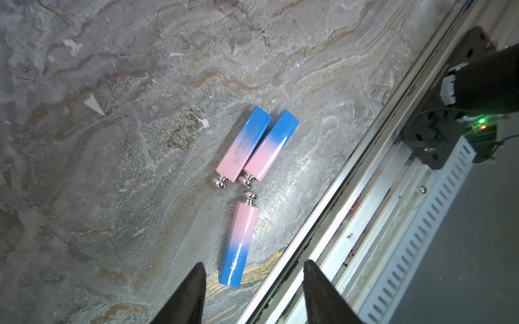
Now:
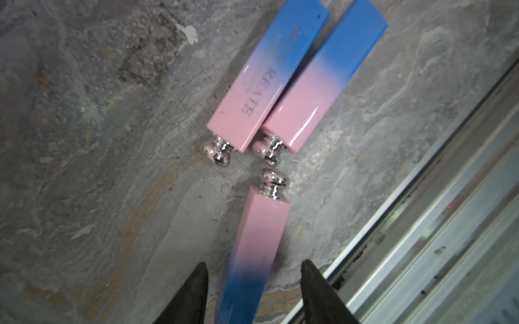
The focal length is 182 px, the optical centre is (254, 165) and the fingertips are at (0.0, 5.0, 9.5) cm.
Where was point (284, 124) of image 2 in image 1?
[254, 167]
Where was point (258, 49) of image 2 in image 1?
[241, 132]
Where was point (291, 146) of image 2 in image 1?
[258, 178]
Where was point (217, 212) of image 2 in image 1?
[218, 217]
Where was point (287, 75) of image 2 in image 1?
[254, 143]
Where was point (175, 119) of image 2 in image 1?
[196, 165]
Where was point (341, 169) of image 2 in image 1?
[287, 189]
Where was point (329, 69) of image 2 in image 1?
[274, 141]
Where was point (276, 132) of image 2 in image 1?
[250, 171]
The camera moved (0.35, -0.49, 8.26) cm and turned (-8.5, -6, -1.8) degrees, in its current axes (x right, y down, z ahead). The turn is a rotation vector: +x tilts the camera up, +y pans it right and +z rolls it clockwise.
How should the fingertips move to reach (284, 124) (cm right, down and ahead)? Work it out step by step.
Match in image 1: (254, 167)
Lens distortion: small, but non-square pixels can throw off triangulation
Depth: about 8.1 cm
Right of the camera = (x - centre x) * depth / focal length = (284 - 254) * 8.1 / 182 = 1.3 cm
Down from the camera = (y - centre y) * depth / focal length = (124 - 165) * 8.1 / 182 = -1.8 cm
From the fingertips = (right, down, depth) - fingertips = (1.3, -1.8, 8.1) - (0.0, 5.0, 9.5) = (1.3, -6.8, -1.4) cm
Between the fingers? no
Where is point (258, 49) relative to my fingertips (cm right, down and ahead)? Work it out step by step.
Match in image 1: (241, 132)
Lens distortion: small
Corrected for the turn = (241, 132) rotated by (8.5, 6, 1.8) degrees = (261, 103)
Parallax in y = 103 - 49 = 54 px
Pixels from centre = 103 - 165 = -62 px
Depth = (focal length * move down - pixels from centre * move ahead) / parallax = (182 * (-0.49) - (-62) * 8.26) / 54 = (-89.18 - (-512.12)) / 54 = 422.94 / 54 = 7.8 cm
Right of the camera: about 0.2 cm
Down from the camera: about -4.7 cm
From the fingertips = (right, down, depth) - fingertips = (0.2, -4.7, 7.8) - (0.0, 5.0, 9.5) = (0.2, -9.7, -1.7) cm
Between the fingers? no
